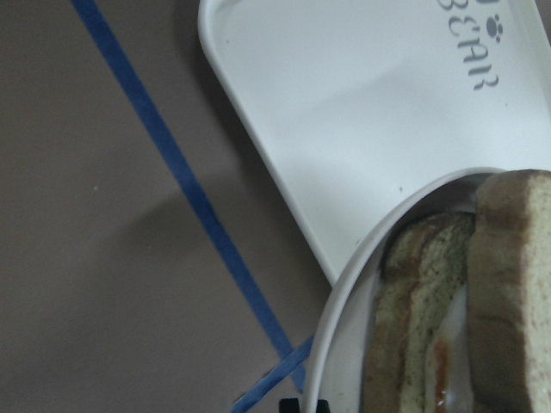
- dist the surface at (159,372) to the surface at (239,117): 138 mm
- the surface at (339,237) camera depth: 241 mm
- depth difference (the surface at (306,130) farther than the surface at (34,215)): 55 mm
